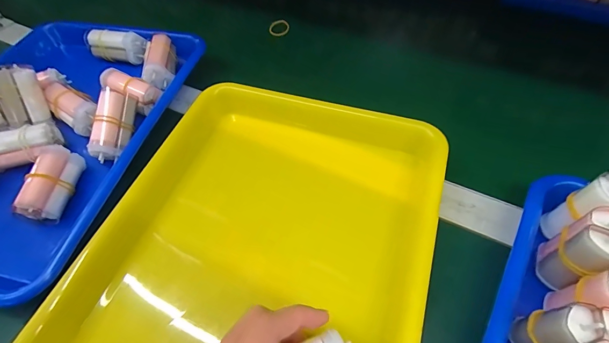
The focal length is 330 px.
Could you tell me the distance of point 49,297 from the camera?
0.766 ft

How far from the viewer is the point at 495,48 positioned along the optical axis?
55.3 cm

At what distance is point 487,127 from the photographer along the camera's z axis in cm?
58.7

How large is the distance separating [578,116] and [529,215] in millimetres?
395

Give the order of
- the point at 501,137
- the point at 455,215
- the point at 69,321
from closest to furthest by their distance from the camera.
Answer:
1. the point at 69,321
2. the point at 455,215
3. the point at 501,137

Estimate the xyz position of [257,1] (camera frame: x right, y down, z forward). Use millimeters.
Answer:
(-104, -378, 735)

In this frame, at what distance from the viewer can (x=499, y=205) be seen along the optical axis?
0.283 metres

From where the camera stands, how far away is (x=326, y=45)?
699 mm

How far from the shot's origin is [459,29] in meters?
0.577

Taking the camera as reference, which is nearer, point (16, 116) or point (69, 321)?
point (69, 321)

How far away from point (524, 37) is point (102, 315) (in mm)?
656

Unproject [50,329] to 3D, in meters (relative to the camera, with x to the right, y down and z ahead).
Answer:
(-0.175, 0.108, 0.228)

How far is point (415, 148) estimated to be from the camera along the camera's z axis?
0.305 metres

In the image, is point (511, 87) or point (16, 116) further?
point (511, 87)

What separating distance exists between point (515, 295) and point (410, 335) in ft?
0.247

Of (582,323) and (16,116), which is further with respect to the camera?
(16,116)

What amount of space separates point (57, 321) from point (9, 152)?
187 millimetres

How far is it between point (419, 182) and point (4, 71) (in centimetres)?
40.1

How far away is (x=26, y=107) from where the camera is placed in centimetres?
33.0

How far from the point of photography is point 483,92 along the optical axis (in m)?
0.580

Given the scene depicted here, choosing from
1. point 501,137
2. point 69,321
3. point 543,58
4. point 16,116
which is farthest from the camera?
point 501,137

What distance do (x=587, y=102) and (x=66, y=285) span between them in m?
0.692

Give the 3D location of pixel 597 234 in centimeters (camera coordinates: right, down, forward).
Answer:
(17.8, 3.8, 20.0)
